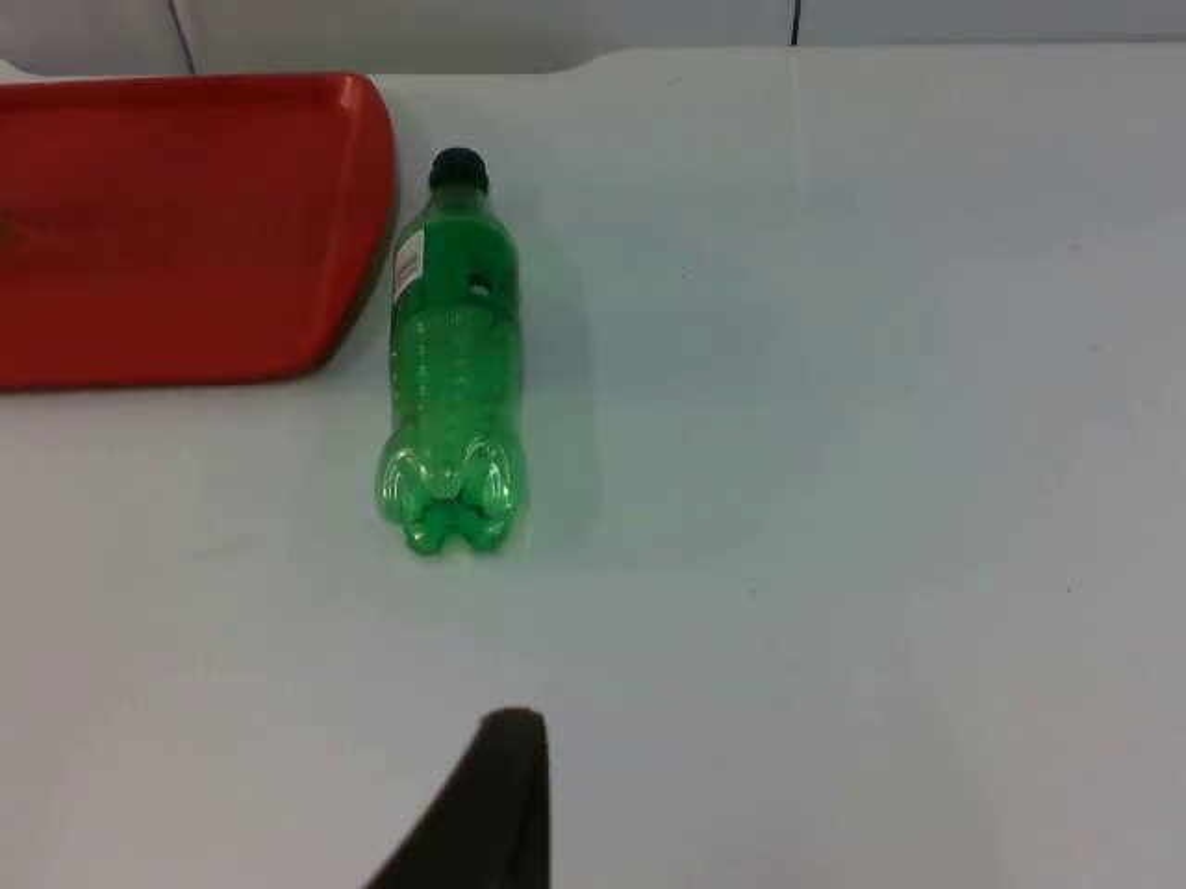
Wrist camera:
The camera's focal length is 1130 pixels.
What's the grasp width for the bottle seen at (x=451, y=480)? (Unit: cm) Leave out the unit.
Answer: 5.8
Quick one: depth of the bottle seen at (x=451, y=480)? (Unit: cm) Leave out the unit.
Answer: 44.8
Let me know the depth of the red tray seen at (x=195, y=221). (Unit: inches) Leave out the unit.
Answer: 24.6
